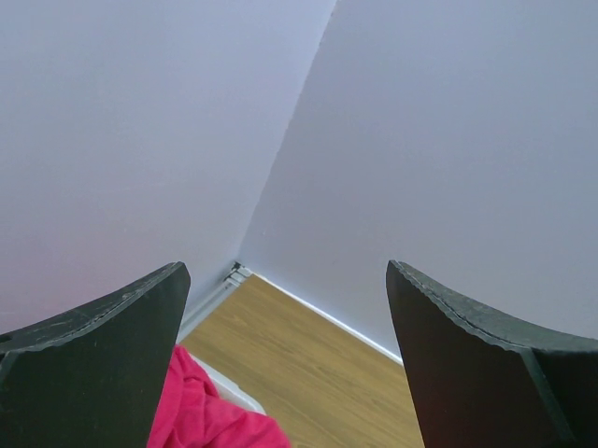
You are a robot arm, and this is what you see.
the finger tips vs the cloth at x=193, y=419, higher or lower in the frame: higher
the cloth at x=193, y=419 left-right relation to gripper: left
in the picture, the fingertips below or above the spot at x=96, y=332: above
